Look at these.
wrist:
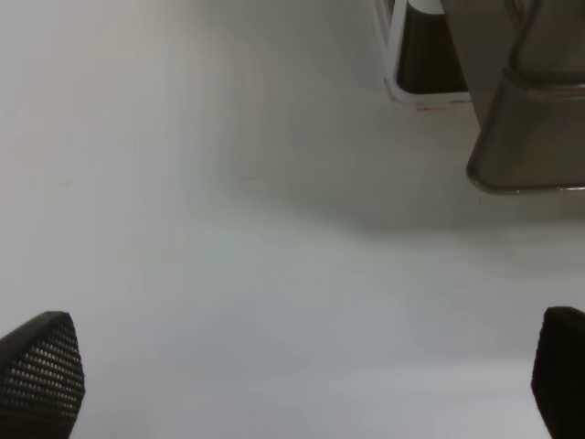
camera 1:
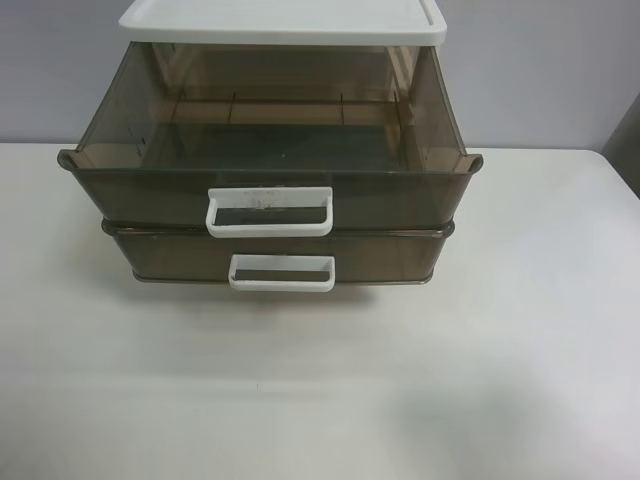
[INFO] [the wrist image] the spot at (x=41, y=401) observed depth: 10.5 centimetres.
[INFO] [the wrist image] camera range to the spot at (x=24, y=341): 10.2 centimetres.
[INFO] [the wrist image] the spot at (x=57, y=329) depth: 11.0 centimetres.
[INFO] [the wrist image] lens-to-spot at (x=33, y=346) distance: 10.2 centimetres.
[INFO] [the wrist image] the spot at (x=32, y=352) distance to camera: 10.2 centimetres.
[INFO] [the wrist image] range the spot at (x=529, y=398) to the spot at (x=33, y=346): 21.0 centimetres.
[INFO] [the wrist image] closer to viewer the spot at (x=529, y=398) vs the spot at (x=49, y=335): The spot at (x=49, y=335).
